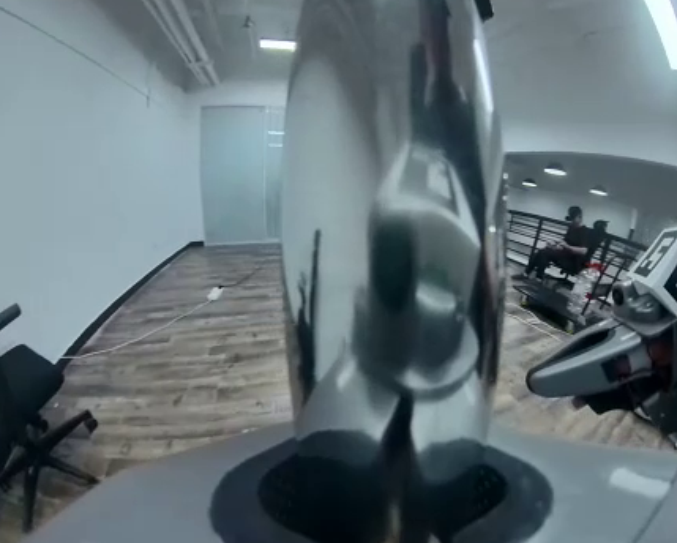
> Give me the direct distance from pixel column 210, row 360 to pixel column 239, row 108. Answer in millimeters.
They're about 3986 millimeters apart.
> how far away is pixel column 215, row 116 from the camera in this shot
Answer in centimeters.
Roughly 346.9 centimeters from the viewpoint.
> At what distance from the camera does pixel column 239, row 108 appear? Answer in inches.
The depth is 138.2 inches.
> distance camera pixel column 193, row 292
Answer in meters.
The camera is 2.258 meters from pixel column 193, row 292.
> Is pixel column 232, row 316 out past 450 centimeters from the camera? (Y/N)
N
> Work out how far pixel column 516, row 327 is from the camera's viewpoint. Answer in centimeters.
Roughly 175.6 centimeters from the viewpoint.
